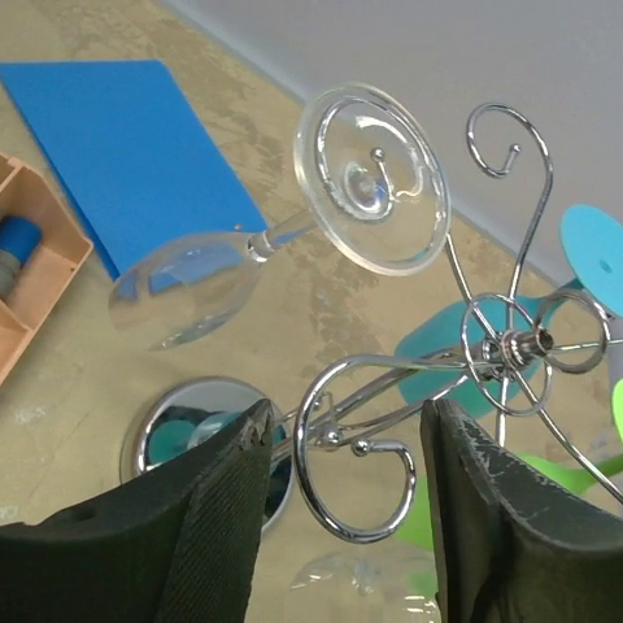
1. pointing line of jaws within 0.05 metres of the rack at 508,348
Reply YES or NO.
NO
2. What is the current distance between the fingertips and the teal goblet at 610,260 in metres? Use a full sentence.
Distance from the claw tips to the teal goblet at 610,260 is estimated at 0.216 metres.
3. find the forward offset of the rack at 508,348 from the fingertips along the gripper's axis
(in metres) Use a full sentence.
The axial distance from the jaws to the rack at 508,348 is 0.070 metres.
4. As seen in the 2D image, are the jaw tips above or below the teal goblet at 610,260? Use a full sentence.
The jaw tips appear below the teal goblet at 610,260 in the 2D image.
